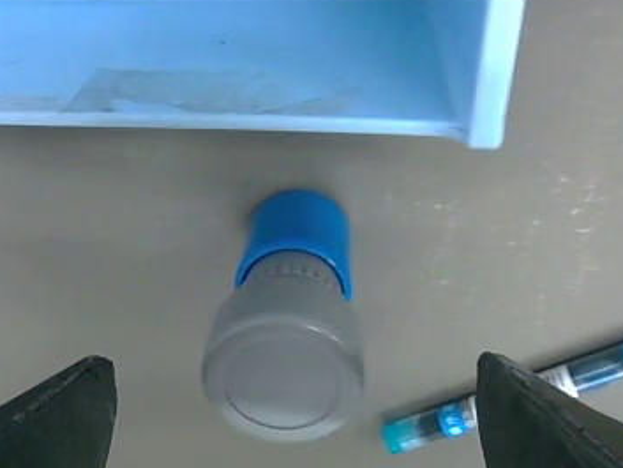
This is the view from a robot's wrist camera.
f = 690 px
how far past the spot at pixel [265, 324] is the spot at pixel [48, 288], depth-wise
around 0.075 metres
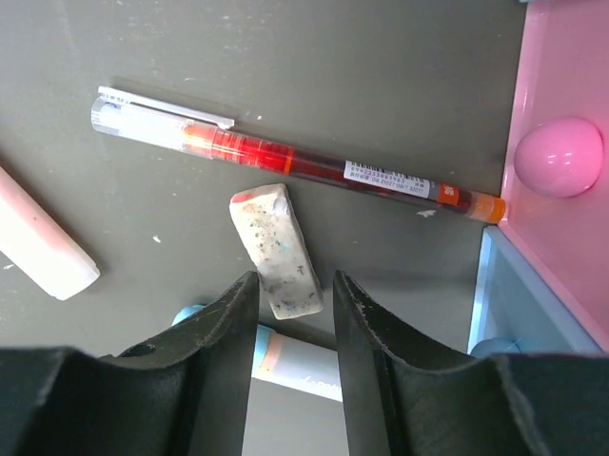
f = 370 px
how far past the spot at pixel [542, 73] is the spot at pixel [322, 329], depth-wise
around 0.065 metres
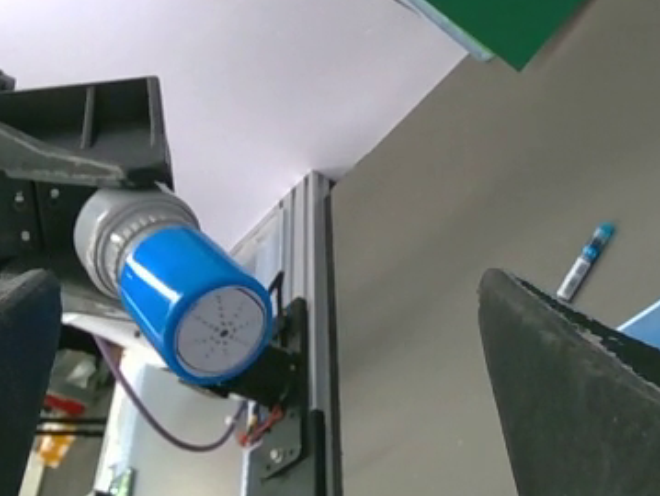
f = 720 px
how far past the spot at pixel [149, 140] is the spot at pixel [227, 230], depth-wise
around 0.857 metres
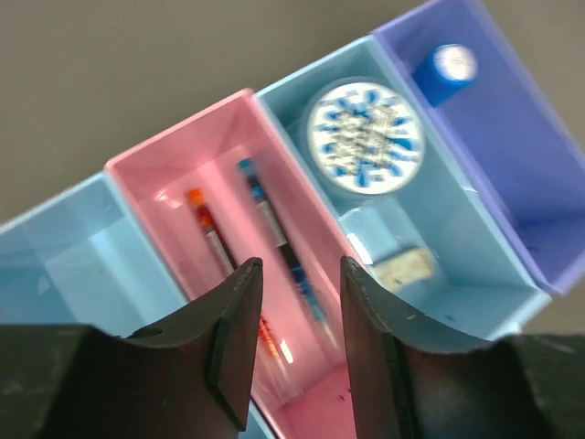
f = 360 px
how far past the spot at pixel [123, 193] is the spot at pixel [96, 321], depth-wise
around 0.052 metres
